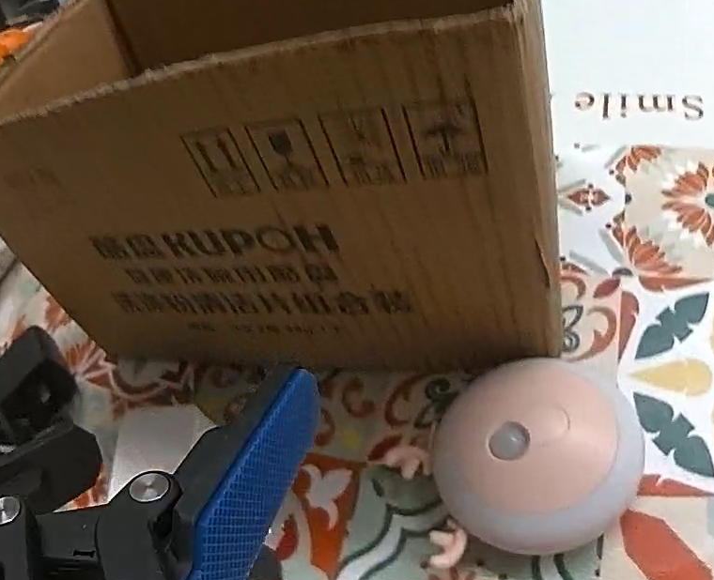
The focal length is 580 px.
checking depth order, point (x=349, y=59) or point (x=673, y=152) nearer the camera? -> point (x=349, y=59)
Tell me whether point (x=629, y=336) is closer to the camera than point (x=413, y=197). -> No.
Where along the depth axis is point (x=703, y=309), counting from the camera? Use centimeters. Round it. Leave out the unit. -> 21
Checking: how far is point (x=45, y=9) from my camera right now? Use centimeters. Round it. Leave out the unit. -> 160
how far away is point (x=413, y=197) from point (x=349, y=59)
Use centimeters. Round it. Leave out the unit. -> 4
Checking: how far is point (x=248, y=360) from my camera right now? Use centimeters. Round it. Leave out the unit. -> 26
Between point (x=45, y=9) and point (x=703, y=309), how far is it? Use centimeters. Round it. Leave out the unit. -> 208
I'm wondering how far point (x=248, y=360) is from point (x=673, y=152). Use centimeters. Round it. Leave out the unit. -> 24
